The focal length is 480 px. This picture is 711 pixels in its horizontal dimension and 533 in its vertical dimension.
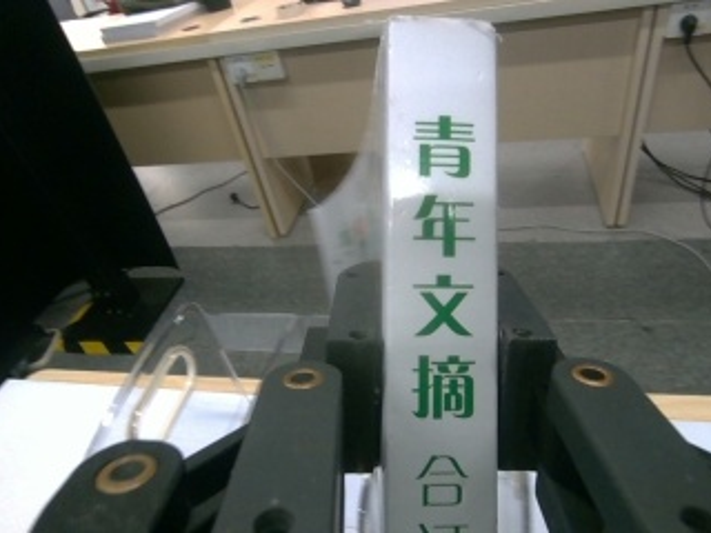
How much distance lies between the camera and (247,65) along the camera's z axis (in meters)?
1.444

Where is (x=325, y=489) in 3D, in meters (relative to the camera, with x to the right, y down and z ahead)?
(-0.003, 0.023, 0.051)

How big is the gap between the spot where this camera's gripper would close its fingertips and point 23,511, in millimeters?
474

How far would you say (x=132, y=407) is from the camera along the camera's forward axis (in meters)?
0.307

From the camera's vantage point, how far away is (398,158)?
0.253 feet

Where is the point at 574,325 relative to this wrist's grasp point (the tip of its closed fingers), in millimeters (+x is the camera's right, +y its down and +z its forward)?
(578, 152, 1163)

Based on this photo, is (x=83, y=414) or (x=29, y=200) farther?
(x=29, y=200)

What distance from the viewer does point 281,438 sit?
5.8 centimetres

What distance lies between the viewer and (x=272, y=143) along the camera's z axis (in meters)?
1.626

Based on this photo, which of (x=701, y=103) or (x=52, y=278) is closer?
(x=701, y=103)

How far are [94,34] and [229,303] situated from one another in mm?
1023

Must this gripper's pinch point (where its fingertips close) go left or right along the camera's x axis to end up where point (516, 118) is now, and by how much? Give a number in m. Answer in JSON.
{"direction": "right", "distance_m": 0.459}

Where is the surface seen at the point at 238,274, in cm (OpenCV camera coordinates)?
(-40.9, 2.8, 172.8)

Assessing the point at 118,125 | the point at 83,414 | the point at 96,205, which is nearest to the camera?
the point at 83,414

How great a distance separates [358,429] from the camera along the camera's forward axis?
78 mm

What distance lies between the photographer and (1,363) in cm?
142.4

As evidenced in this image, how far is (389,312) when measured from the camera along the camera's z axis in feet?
0.252

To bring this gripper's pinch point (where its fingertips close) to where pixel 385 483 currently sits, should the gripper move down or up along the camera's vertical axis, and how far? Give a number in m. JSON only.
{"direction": "down", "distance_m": 0.028}

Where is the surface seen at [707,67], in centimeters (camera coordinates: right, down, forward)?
(90.0, -50.8, 118.4)

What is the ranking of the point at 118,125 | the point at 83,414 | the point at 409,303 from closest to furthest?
1. the point at 409,303
2. the point at 83,414
3. the point at 118,125

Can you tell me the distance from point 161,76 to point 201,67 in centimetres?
14.6

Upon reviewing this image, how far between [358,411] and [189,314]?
12.18 inches

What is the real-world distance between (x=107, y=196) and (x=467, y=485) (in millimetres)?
1556

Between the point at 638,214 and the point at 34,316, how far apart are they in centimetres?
197.0

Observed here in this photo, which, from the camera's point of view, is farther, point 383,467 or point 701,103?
point 701,103

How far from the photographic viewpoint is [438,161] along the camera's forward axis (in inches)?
3.04

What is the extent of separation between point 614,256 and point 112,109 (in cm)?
169.4
